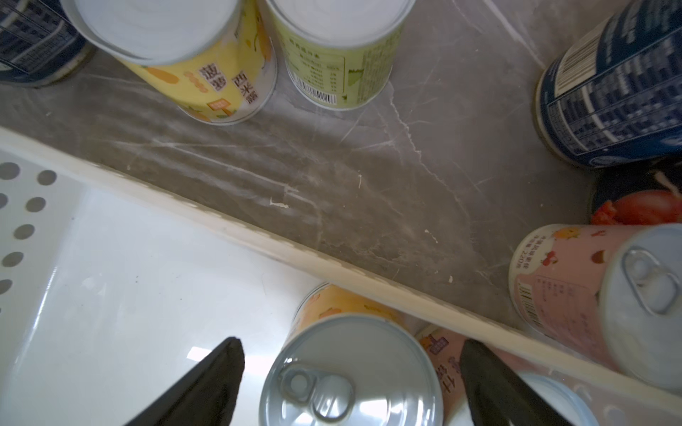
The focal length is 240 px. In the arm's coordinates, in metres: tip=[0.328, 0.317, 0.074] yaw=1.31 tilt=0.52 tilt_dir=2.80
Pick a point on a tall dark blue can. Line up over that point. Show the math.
Tall dark blue can: at (607, 108)
Going straight down, the gripper lands at: (349, 345)
Offset right in the image: about 0.140 m
Offset up in the image: about 0.107 m
Image right, in the arm's axes = (cos(yaw), sin(yaw)) = (cos(1.31), sin(1.31)) = (0.258, 0.966)
Image up, in the arm's axes = (-sin(yaw), cos(yaw)) = (-0.966, 0.258)
Move = offset right * image right + offset up * image up = 0.140 * (0.258, 0.966) + 0.107 * (-0.966, 0.258) = (-0.067, 0.163) m
Goal = tip + move = (0.328, 0.317) + (-0.067, 0.163) = (0.261, 0.480) m
Length of the move = sqrt((-0.067)^2 + 0.163^2) = 0.176 m
Lined up before moving (within 0.02 m)? 0.176 >= 0.02, so no
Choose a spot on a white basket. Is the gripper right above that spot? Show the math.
White basket: at (143, 276)
Going straight down, the gripper lands at: (349, 345)
Offset right in the image: about -0.130 m
Offset up in the image: about 0.016 m
Image right, in the arm's axes = (cos(yaw), sin(yaw)) = (cos(1.31), sin(1.31)) = (0.258, 0.966)
Image up, in the arm's axes = (-sin(yaw), cos(yaw)) = (-0.966, 0.258)
Move = offset right * image right + offset up * image up = -0.130 * (0.258, 0.966) + 0.016 * (-0.966, 0.258) = (-0.049, -0.121) m
Goal = tip + move = (0.328, 0.317) + (-0.049, -0.121) = (0.279, 0.196) m
Length of the move = sqrt((-0.049)^2 + (-0.121)^2) = 0.131 m
Lined up (within 0.02 m)? 0.131 >= 0.02, so no
